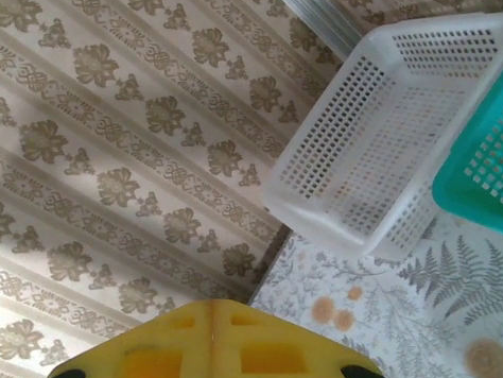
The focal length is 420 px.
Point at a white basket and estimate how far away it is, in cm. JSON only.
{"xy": [348, 184], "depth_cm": 67.8}
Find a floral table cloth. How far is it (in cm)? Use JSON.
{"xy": [445, 318], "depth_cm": 45.3}
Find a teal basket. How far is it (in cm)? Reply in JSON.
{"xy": [487, 182], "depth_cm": 43.5}
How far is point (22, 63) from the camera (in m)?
0.60
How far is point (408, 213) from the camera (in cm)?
47.7
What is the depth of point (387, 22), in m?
0.71
